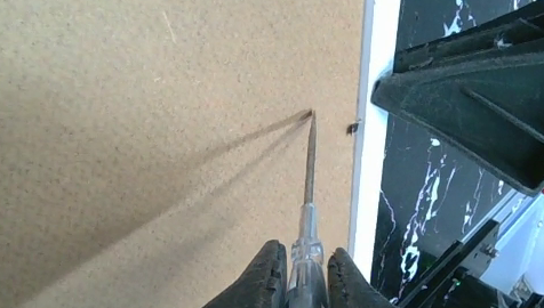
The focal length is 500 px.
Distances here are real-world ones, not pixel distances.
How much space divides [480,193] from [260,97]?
1.103ft

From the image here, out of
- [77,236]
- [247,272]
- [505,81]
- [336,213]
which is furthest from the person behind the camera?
[336,213]

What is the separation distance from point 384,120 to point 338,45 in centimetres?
5.4

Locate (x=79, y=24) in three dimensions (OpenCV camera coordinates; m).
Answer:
(-0.045, -0.031, 0.124)

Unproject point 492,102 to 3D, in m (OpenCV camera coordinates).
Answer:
(0.089, -0.021, 0.195)

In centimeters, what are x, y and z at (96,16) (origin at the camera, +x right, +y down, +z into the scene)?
(-4.2, -3.3, 12.6)

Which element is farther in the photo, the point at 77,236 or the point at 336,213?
the point at 336,213

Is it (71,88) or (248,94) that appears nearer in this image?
(71,88)

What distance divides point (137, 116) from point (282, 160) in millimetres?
66

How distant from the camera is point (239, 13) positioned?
155 millimetres

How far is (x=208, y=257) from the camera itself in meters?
0.18

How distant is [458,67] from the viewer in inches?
7.55

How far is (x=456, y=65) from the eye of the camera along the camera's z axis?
192mm

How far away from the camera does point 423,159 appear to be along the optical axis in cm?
32.5

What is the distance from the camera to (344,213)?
9.40 inches

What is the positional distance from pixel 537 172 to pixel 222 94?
137 mm

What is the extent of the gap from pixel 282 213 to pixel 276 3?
84 millimetres

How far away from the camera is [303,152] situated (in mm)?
200

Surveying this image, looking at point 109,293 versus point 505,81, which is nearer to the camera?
point 109,293

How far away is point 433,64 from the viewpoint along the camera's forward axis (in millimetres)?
199

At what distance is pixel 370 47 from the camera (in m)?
0.20

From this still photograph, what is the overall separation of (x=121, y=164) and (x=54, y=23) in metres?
0.04

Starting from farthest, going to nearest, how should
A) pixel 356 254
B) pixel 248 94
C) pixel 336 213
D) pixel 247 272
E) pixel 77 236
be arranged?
1. pixel 356 254
2. pixel 336 213
3. pixel 248 94
4. pixel 77 236
5. pixel 247 272
